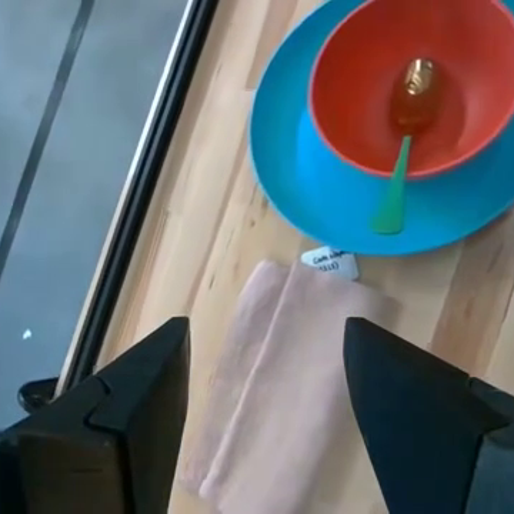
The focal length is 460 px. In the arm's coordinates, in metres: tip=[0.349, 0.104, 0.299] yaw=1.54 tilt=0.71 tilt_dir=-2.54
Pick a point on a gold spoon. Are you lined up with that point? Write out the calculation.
Gold spoon: pixel (419, 80)
Where the gripper would land if lowered straight down: (418, 354)
Error right in the picture ≈ 0.022 m
Error up in the picture ≈ 0.222 m
Picture right, in the arm's axes = (cos(yaw), sin(yaw)) = (cos(1.54), sin(1.54)) = (0.031, 1.000)
Picture up, in the arm's axes = (-sin(yaw), cos(yaw)) = (-1.000, 0.031)
Move = error right × picture right + error up × picture up = 0.022 × (0.031, 1.000) + 0.222 × (-1.000, 0.031) = (-0.221, 0.029) m
New position = tip + move = (0.349, 0.104) + (-0.221, 0.029) = (0.128, 0.133) m
Distance to move = √((-0.221)² + 0.029²) = 0.223 m
Lined up (within 0.02 m)? 0.223 ≥ 0.02, so no
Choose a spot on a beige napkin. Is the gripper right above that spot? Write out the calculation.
Beige napkin: pixel (273, 374)
Where the gripper would land if lowered straight down: (418, 354)
Error right in the picture ≈ -0.126 m
Error up in the picture ≈ -0.018 m
Picture right, in the arm's axes = (cos(yaw), sin(yaw)) = (cos(1.54), sin(1.54)) = (0.031, 1.000)
Picture up, in the arm's axes = (-sin(yaw), cos(yaw)) = (-1.000, 0.031)
Move = error right × picture right + error up × picture up = -0.126 × (0.031, 1.000) + (-0.018) × (-1.000, 0.031) = (0.014, -0.127) m
New position = tip + move = (0.349, 0.104) + (0.014, -0.127) = (0.363, -0.023) m
Distance to move = √(0.014² + (-0.127)²) = 0.128 m
Lined up (within 0.02 m)? 0.128 ≥ 0.02, so no
